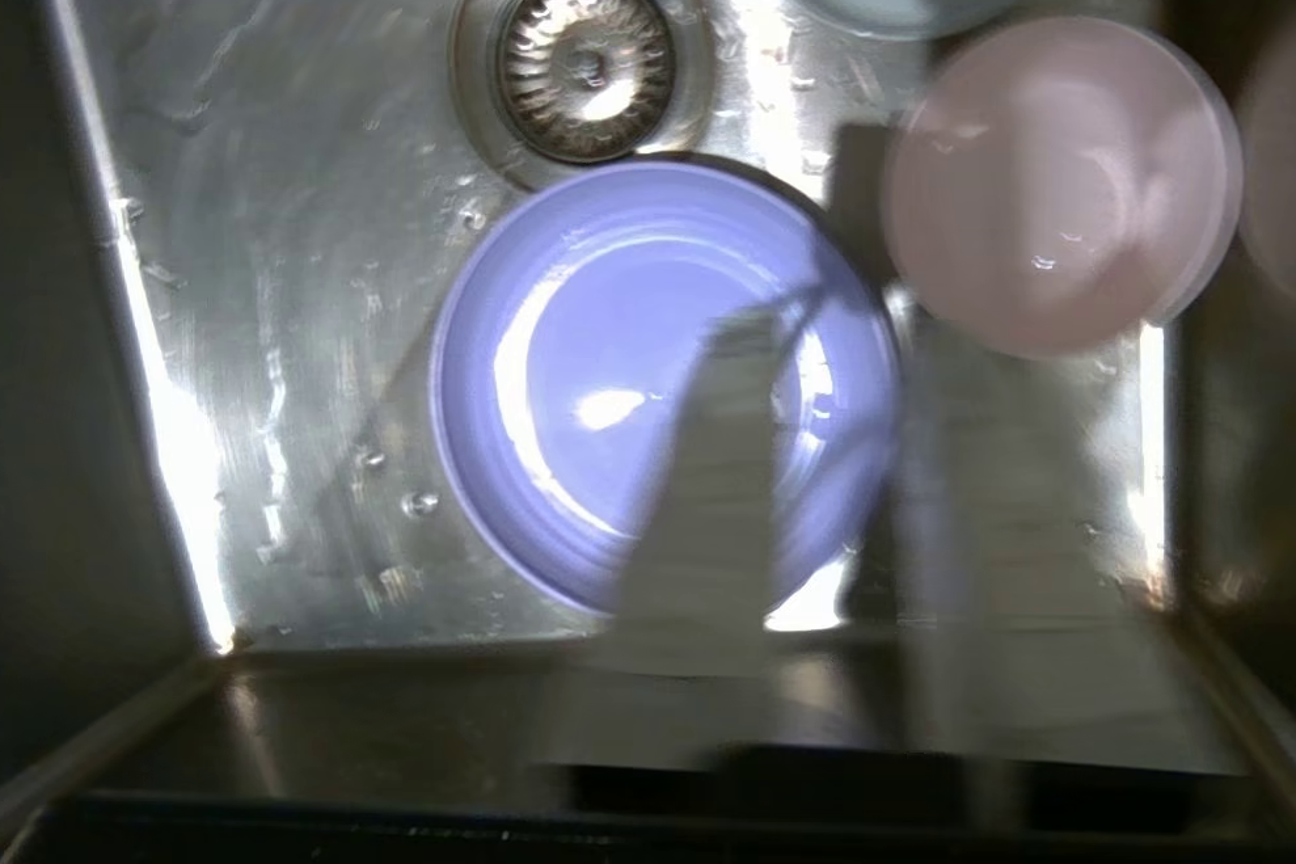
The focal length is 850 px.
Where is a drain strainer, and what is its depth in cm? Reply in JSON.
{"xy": [581, 46], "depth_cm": 35.6}
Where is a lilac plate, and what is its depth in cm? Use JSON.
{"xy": [657, 245], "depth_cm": 36.1}
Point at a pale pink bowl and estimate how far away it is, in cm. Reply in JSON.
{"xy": [1017, 171], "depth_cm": 33.9}
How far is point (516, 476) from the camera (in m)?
0.386
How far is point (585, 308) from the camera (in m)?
0.371
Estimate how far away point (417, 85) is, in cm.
36.5
